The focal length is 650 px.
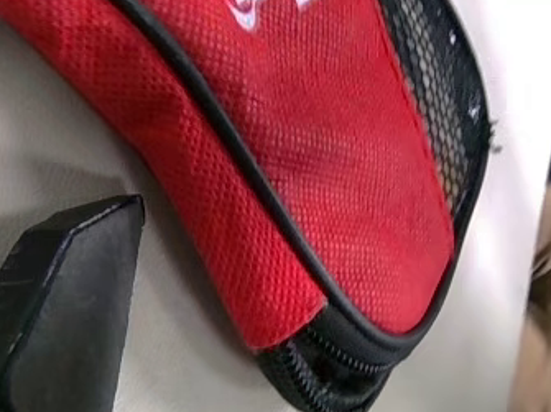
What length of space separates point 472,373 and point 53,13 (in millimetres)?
180

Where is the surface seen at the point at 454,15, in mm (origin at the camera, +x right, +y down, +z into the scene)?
(58, -61, 200)

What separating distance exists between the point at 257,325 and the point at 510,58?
0.849ft

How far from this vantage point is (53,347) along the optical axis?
69mm

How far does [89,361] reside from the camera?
79mm

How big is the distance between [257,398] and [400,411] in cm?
6.0

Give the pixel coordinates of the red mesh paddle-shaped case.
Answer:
(262, 38)

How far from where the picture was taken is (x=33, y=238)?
3.06 inches

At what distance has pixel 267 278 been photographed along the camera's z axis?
0.355 ft

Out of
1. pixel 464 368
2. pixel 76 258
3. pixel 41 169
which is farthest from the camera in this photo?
pixel 464 368

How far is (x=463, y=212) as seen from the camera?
192mm

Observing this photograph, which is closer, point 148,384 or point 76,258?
point 76,258

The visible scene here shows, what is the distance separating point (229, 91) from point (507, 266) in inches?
7.60

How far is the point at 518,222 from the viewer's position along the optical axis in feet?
0.931

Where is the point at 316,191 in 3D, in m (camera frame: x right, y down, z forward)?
(0.008, -0.003, 0.120)

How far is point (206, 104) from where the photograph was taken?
9.8 centimetres

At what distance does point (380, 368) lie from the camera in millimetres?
139

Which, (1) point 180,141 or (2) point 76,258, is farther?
(1) point 180,141
